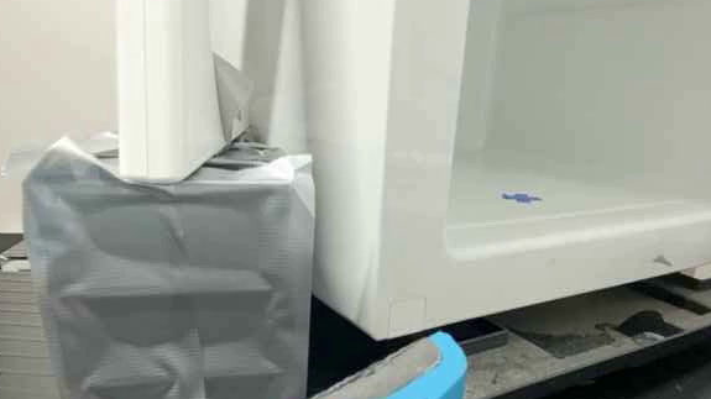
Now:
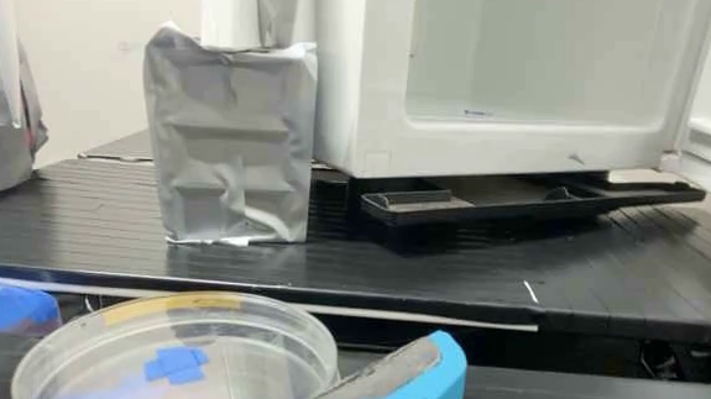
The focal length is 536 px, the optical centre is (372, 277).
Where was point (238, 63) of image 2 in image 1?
[184, 197]
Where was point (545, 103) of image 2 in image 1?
[587, 166]
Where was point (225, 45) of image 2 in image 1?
[161, 175]
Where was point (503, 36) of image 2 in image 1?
[525, 84]
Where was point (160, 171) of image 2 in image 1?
[63, 368]
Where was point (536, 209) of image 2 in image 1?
[635, 357]
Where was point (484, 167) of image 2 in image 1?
[551, 292]
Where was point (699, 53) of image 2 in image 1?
out of view
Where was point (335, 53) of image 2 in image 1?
[338, 158]
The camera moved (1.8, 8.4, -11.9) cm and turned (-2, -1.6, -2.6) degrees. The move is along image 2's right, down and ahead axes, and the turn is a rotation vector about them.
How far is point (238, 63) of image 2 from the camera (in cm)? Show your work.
Same point in image 1: (184, 197)
Lens distortion: small
Corrected for the turn = (184, 197) rotated by (2, 1.6, 2.6) degrees = (204, 170)
Disparity in y = 170 − 63 = 107 px
Pixels from centre = 170 − 277 = -107 px
Depth = (focal length × move down − pixels from centre × move ahead) / disparity = (536 × 8.4 − (-107) × (-11.9)) / 107 = (4502.4 − 1273.3) / 107 = 3229.1 / 107 = 30.2 cm
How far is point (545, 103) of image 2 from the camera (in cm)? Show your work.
Same point in image 1: (587, 166)
Lens distortion: small
Corrected for the turn = (587, 166) rotated by (2, 1.6, 2.6) degrees = (612, 155)
Disparity in x = 612 − 545 = 67 px
Pixels from centre = 612 − 372 = 240 px
Depth = (focal length × move right − pixels from centre × move ahead) / disparity = (536 × 1.8 − 240 × (-11.9)) / 67 = (964.8 − (-2856)) / 67 = 3820.8 / 67 = 57.0 cm
